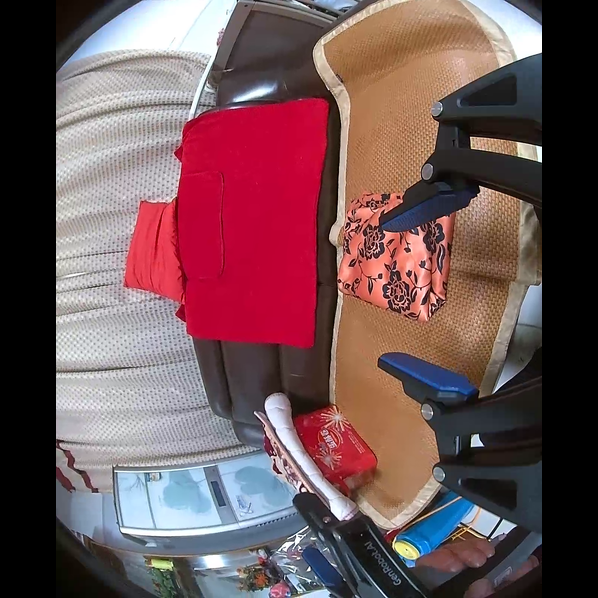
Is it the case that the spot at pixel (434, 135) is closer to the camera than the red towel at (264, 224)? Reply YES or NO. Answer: YES
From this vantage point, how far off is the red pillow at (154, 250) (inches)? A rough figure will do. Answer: 30 inches
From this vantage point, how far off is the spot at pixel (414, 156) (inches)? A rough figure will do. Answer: 14 inches
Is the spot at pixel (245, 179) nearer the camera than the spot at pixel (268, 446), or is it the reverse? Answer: The spot at pixel (245, 179)
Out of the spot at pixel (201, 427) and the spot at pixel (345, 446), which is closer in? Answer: The spot at pixel (345, 446)
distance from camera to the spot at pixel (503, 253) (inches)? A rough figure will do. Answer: 10 inches
